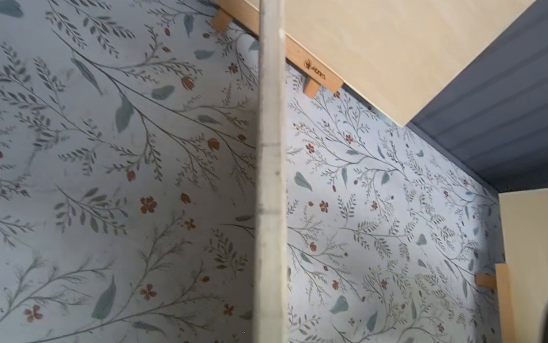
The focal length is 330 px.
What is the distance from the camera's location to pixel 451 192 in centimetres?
65.7

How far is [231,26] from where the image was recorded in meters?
0.468

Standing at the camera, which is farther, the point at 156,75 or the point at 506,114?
the point at 506,114

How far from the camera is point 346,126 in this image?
1.767 feet

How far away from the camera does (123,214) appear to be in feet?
0.993

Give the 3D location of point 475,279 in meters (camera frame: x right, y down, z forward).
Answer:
(0.378, 0.192, 0.603)

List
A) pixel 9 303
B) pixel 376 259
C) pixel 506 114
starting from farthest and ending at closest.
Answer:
pixel 506 114 > pixel 376 259 > pixel 9 303

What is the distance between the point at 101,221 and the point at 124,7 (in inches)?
9.11

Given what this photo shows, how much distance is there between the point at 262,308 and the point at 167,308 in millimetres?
255

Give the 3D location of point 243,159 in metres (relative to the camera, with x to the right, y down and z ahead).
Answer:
(-0.037, -0.011, 0.403)

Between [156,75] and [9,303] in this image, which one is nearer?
[9,303]

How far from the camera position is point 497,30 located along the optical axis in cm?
46.3

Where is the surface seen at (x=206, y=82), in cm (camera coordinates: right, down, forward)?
(-8.2, -9.9, 41.3)

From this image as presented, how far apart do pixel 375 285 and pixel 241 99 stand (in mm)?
303

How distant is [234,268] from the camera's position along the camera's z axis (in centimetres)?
34.4

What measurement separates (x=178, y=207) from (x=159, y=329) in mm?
113

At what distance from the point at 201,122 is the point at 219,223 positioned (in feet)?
0.376

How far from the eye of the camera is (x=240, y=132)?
1.360 feet

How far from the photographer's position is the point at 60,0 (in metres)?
0.346

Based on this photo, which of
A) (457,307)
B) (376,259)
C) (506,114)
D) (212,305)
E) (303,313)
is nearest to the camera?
(212,305)

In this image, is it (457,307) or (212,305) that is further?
(457,307)

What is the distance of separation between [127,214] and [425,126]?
609 mm

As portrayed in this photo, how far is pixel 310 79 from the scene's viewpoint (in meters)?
0.510
